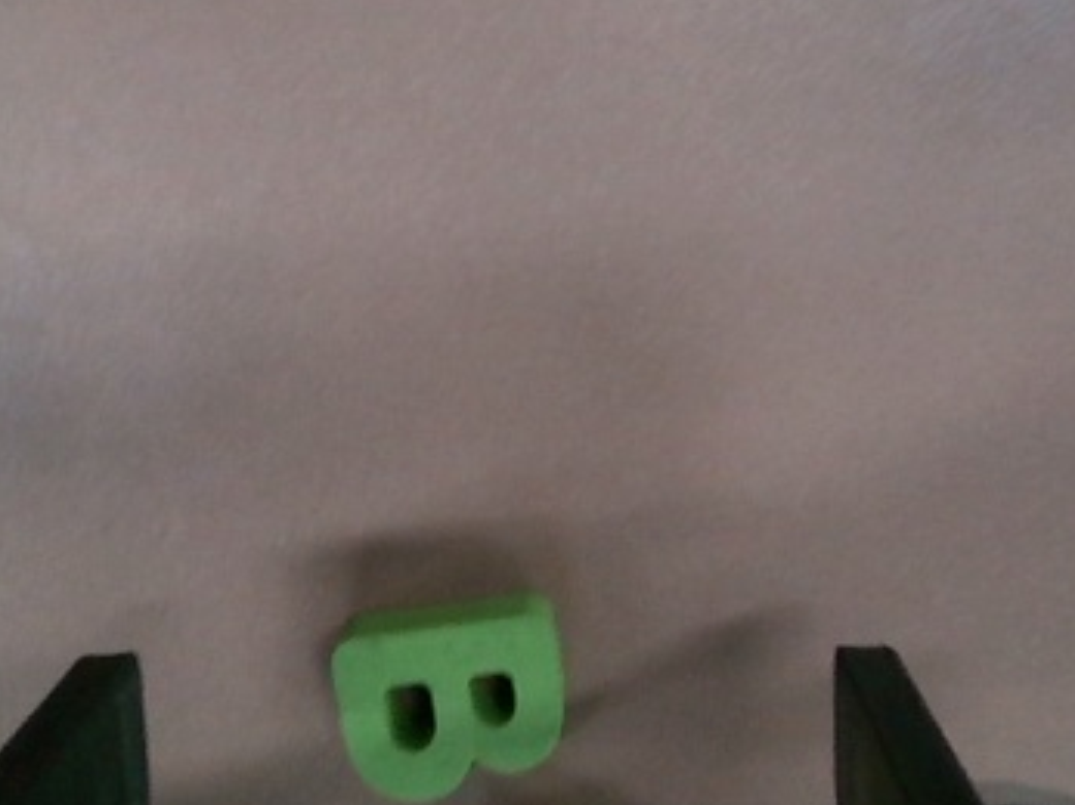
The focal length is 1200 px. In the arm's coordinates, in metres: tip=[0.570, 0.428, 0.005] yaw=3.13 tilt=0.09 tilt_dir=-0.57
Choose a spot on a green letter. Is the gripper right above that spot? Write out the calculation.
Green letter: pixel (447, 688)
Spot straight below the gripper: (489, 671)
Gap right in the picture ~ -0.006 m
Gap up in the picture ~ -0.003 m
Picture right, in the arm's axes = (cos(yaw), sin(yaw)) = (cos(3.13), sin(3.13)) = (-1.000, 0.012)
Picture up, in the arm's axes = (-sin(yaw), cos(yaw)) = (-0.012, -1.000)
Move = gap right * picture right + gap up * picture up = -0.006 * (-1.000, 0.012) + (-0.003) * (-0.012, -1.000) = (0.006, 0.003) m
New position = tip + move = (0.570, 0.428) + (0.006, 0.003) = (0.576, 0.431) m
Distance to move = sqrt(0.006**2 + 0.003**2) = 0.007 m
Lined up (within 0.02 m)? 0.007 < 0.02, so yes
